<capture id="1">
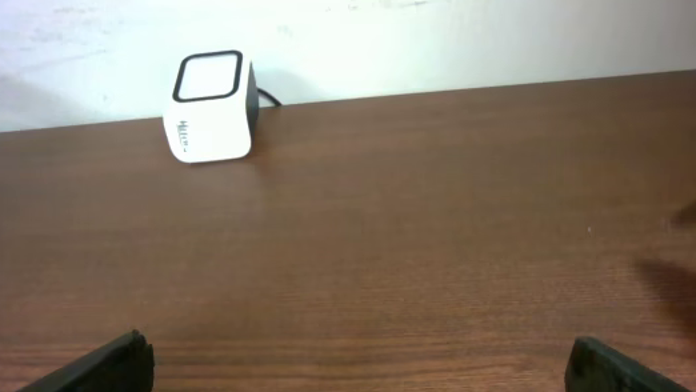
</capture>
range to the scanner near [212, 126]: 46.2 cm
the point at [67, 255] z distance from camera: 37.6 cm
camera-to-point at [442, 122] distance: 51.4 cm
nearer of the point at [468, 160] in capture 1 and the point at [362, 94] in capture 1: the point at [468, 160] in capture 1
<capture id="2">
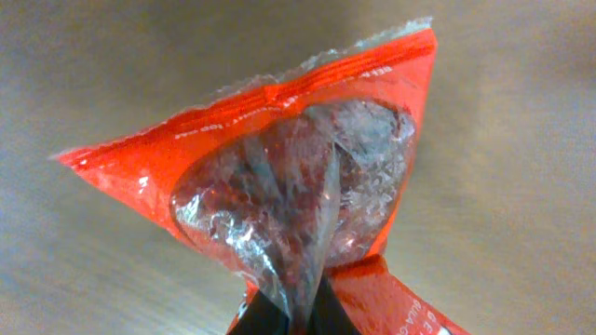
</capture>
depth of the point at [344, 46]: 14.1 cm
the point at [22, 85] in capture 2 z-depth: 12.1 cm
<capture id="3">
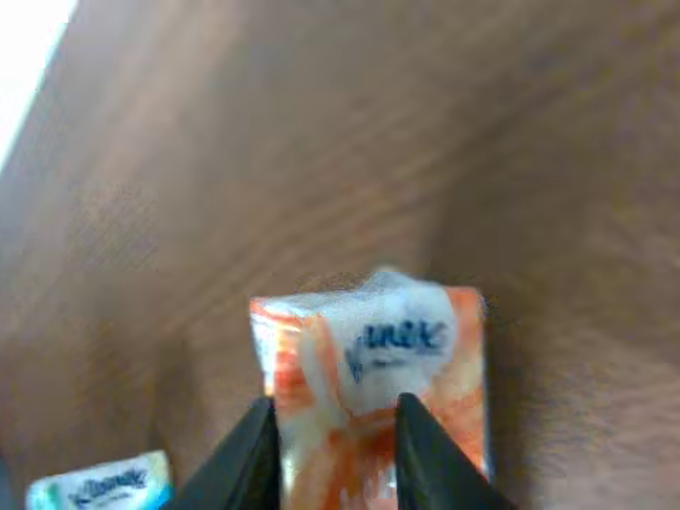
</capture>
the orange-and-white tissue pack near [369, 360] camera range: 9.4 cm
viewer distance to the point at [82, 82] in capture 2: 12.4 cm
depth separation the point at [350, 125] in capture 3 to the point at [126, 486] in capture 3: 5.0 cm
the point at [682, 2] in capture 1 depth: 52.7 cm
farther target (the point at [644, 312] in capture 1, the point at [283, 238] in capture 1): the point at [283, 238] in capture 1
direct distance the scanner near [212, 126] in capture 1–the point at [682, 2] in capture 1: 58.9 cm
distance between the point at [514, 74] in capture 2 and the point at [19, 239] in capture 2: 24.8 cm
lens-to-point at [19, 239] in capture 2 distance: 12.7 cm
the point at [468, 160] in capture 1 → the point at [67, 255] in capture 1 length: 38.0 cm
